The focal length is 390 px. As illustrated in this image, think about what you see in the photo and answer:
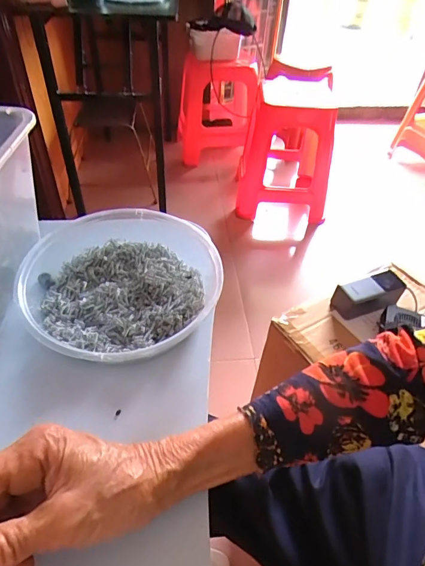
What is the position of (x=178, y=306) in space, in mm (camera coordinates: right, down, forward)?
(-32, 22, 361)

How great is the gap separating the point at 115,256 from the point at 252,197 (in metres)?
1.298

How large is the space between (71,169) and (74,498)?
1.517 m

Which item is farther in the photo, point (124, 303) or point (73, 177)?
point (73, 177)

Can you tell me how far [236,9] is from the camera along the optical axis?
6.149 ft

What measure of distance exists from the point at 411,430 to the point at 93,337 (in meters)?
0.270

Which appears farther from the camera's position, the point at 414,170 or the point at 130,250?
the point at 414,170

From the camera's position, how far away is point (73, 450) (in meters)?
0.225

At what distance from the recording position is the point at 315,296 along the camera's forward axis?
177.0 cm

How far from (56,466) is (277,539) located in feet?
0.994

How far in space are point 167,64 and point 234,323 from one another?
1.376 m

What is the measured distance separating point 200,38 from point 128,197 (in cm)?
75.3

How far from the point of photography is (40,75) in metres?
1.265

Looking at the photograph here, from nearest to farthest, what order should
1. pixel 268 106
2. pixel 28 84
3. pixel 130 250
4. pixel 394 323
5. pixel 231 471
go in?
pixel 231 471 < pixel 130 250 < pixel 394 323 < pixel 28 84 < pixel 268 106

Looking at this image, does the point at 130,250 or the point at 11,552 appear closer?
the point at 11,552

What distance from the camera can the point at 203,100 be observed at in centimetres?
197.3

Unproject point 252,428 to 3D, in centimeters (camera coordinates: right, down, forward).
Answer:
(2.7, 10.0, 26.6)

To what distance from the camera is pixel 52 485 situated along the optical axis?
0.217 meters

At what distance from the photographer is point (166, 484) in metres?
0.233

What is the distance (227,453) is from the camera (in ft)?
0.850

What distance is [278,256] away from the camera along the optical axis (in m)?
1.597

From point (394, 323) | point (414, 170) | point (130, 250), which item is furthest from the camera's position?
point (414, 170)

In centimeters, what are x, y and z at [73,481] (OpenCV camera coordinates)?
(-7.6, 10.9, 21.2)
